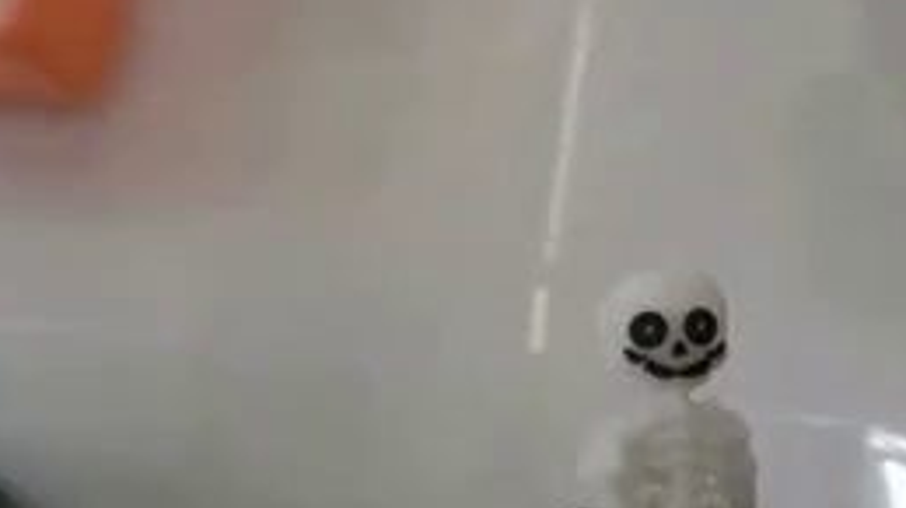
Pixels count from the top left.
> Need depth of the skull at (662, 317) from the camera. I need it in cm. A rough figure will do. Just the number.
10
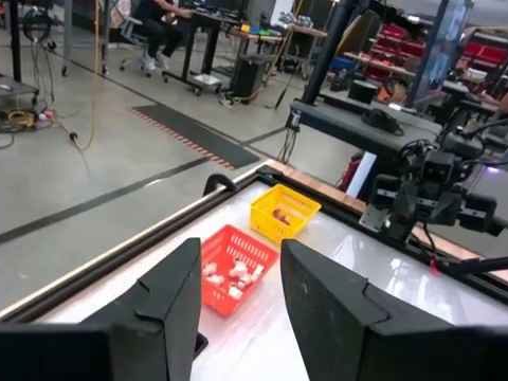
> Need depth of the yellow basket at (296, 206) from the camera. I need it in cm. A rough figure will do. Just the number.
81
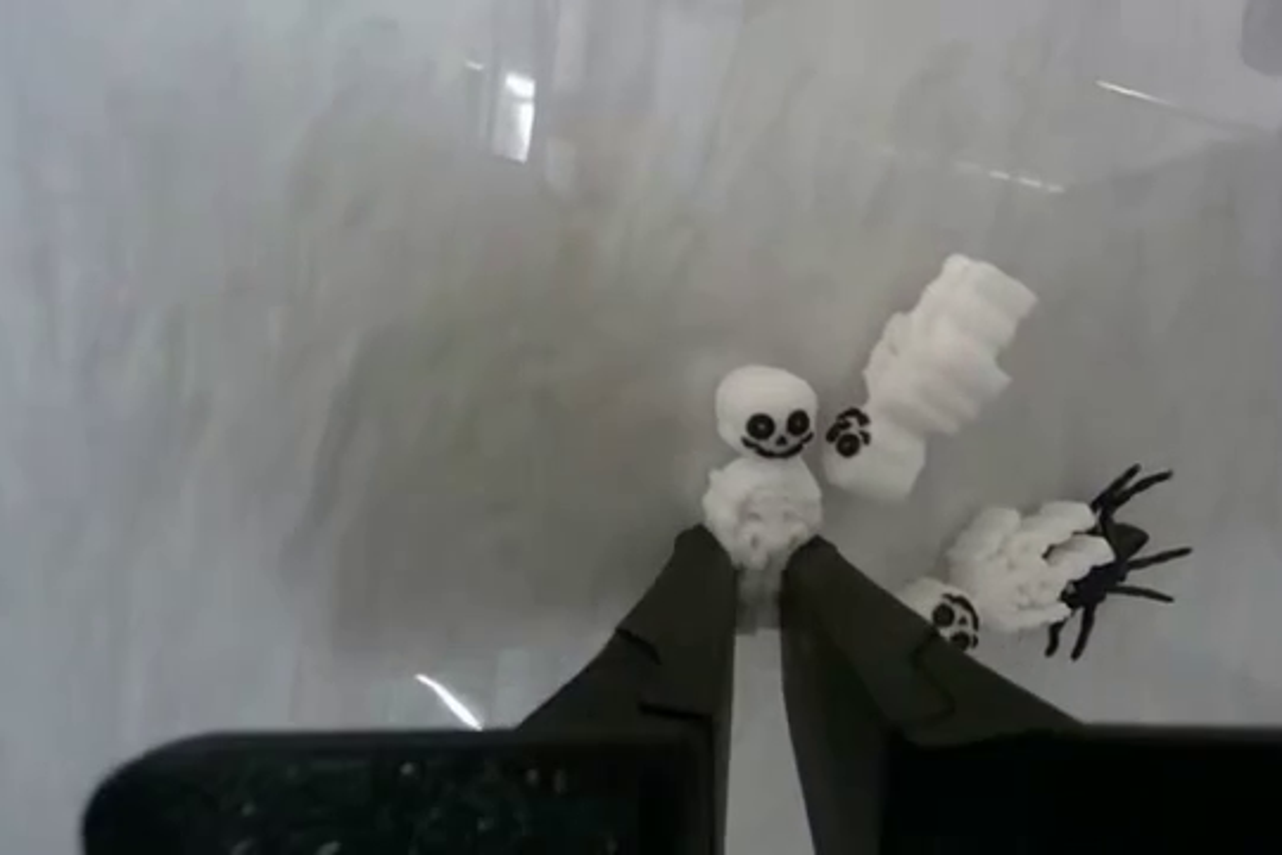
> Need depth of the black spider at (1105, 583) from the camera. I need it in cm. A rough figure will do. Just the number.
12
